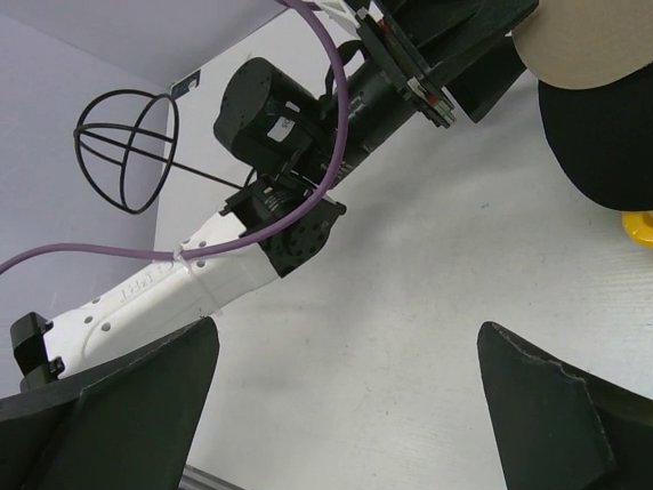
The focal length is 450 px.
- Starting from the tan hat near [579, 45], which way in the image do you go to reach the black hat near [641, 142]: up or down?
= down
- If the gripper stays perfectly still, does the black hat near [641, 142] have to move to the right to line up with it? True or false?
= False
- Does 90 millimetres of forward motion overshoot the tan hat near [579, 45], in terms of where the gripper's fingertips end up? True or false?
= False
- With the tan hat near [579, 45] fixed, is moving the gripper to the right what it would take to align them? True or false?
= True
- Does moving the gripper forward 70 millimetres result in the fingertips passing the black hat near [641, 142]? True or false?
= False
